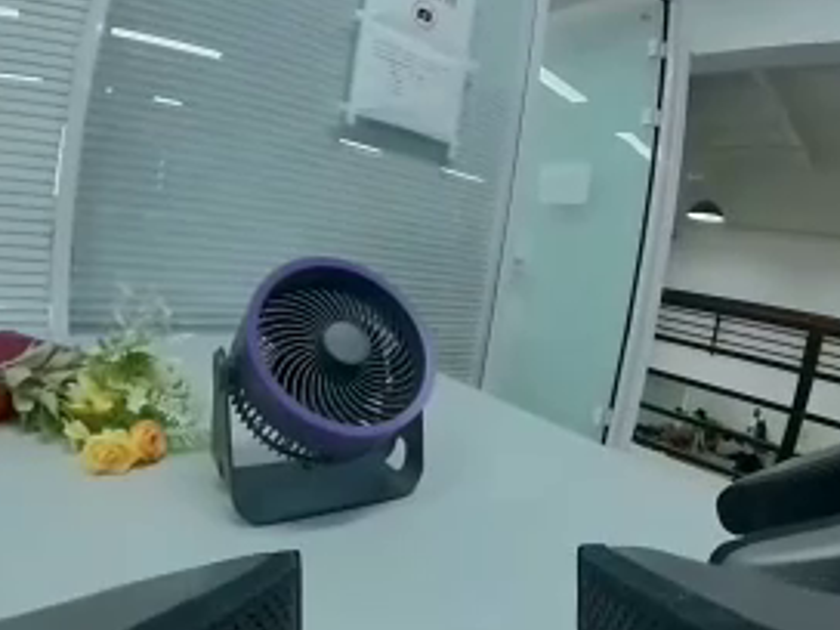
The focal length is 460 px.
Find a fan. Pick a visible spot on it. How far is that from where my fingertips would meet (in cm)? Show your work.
Where the fingertips would meet: at (474, 547), depth ≈ 11.0 cm
Fan: at (325, 375), depth ≈ 33.3 cm
Ahead = object depth - fingertip depth = 33.3 - 11.0 = 22.3 cm
Right of the fingertips ≈ -9.3 cm
Down from the fingertips ≈ -2.3 cm
Straight-line distance = √(ahead² + right² + down²) = √(22.3² + (-9.3)² + (-2.3)²) = 24.3 cm
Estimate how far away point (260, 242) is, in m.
0.934
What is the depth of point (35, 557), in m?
0.220
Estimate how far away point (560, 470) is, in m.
0.481
